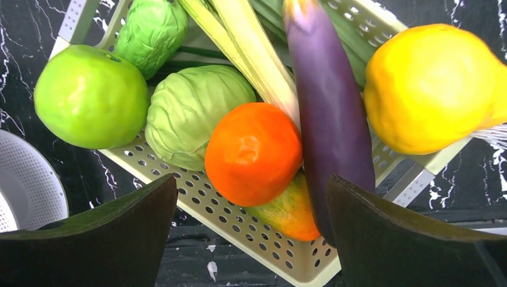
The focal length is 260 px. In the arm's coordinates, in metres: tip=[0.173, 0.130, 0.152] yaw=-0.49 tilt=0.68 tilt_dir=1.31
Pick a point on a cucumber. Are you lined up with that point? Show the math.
Cucumber: pixel (152, 33)
Spot straight below the gripper: (255, 171)
Gap right in the picture: about -0.079 m
Gap up in the picture: about 0.091 m
Picture right, in the arm's axes = (cos(yaw), sin(yaw)) = (cos(-0.49), sin(-0.49)) = (0.882, -0.471)
Picture up, in the arm's axes = (-sin(yaw), cos(yaw)) = (0.471, 0.882)
Move = gap right * picture right + gap up * picture up = -0.079 * (0.882, -0.471) + 0.091 * (0.471, 0.882) = (-0.027, 0.117) m
New position = tip + move = (0.173, 0.130) + (-0.027, 0.117) = (0.146, 0.247) m
Length of the move = sqrt((-0.027)^2 + 0.117^2) = 0.120 m
Lined up (within 0.02 m)? 0.120 >= 0.02, so no
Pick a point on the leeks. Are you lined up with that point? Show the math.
Leeks: pixel (251, 54)
Spot straight below the gripper: (255, 171)
Gap right in the picture: about -0.008 m
Gap up in the picture: about 0.075 m
Picture right, in the arm's axes = (cos(yaw), sin(yaw)) = (cos(-0.49), sin(-0.49)) = (0.882, -0.471)
Picture up, in the arm's axes = (-sin(yaw), cos(yaw)) = (0.471, 0.882)
Move = gap right * picture right + gap up * picture up = -0.008 * (0.882, -0.471) + 0.075 * (0.471, 0.882) = (0.028, 0.070) m
New position = tip + move = (0.173, 0.130) + (0.028, 0.070) = (0.201, 0.200) m
Length of the move = sqrt(0.028^2 + 0.070^2) = 0.075 m
Lined up (within 0.02 m)? 0.075 >= 0.02, so no
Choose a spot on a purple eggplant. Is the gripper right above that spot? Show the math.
Purple eggplant: pixel (329, 113)
Spot straight below the gripper: (255, 171)
Gap right in the picture: about 0.046 m
Gap up in the picture: about 0.036 m
Picture right, in the arm's axes = (cos(yaw), sin(yaw)) = (cos(-0.49), sin(-0.49)) = (0.882, -0.471)
Picture up, in the arm's axes = (-sin(yaw), cos(yaw)) = (0.471, 0.882)
Move = gap right * picture right + gap up * picture up = 0.046 * (0.882, -0.471) + 0.036 * (0.471, 0.882) = (0.058, 0.010) m
New position = tip + move = (0.173, 0.130) + (0.058, 0.010) = (0.231, 0.140) m
Length of the move = sqrt(0.058^2 + 0.010^2) = 0.059 m
Lined up (within 0.02 m)? 0.059 >= 0.02, so no
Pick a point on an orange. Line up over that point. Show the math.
Orange: pixel (254, 152)
Spot straight below the gripper: (255, 171)
Gap right in the picture: about -0.001 m
Gap up in the picture: about 0.012 m
Picture right, in the arm's axes = (cos(yaw), sin(yaw)) = (cos(-0.49), sin(-0.49)) = (0.882, -0.471)
Picture up, in the arm's axes = (-sin(yaw), cos(yaw)) = (0.471, 0.882)
Move = gap right * picture right + gap up * picture up = -0.001 * (0.882, -0.471) + 0.012 * (0.471, 0.882) = (0.005, 0.011) m
New position = tip + move = (0.173, 0.130) + (0.005, 0.011) = (0.178, 0.141) m
Length of the move = sqrt(0.005^2 + 0.011^2) = 0.012 m
Lined up already (within 0.02 m)? 0.012 < 0.02, so yes
